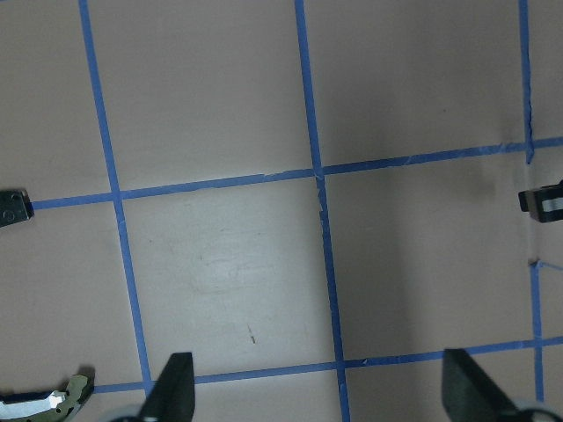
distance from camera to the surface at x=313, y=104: 46.2 cm
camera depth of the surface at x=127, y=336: 50.2 cm
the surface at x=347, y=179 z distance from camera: 47.3 cm
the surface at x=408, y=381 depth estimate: 50.4 cm
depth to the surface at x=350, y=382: 50.6 cm
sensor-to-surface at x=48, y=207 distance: 48.2 cm
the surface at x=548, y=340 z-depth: 49.5 cm
